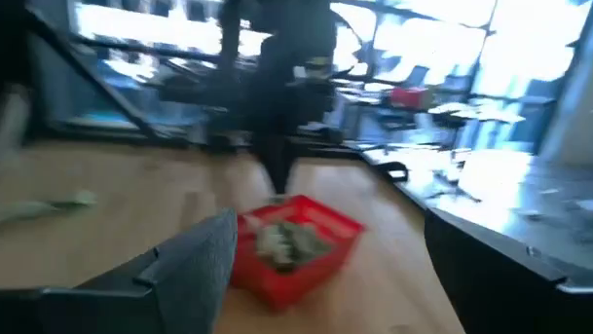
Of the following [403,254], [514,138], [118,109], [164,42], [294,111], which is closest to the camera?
[294,111]

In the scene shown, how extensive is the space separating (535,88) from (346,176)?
11.288ft

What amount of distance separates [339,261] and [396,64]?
3080 millimetres

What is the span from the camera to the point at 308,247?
0.359 meters

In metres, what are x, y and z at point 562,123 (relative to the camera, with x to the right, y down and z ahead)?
(2.724, -0.449, 3.124)

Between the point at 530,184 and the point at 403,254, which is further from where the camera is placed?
the point at 530,184

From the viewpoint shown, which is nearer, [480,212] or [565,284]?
[565,284]

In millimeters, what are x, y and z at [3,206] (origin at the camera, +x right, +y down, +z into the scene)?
(-373, 51, 410)

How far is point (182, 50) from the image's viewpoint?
2.400 meters

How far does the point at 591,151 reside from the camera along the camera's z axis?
3.049m

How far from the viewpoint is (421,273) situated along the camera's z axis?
0.406 metres

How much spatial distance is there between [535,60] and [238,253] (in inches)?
149.46

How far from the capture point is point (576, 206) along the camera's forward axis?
8.242ft

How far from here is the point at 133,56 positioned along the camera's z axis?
2379 mm

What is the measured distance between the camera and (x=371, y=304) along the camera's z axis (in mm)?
343

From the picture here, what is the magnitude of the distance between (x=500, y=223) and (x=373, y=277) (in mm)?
2138

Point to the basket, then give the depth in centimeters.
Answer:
(295, 244), 35.3 centimeters

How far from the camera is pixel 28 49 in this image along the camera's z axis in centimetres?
56.2
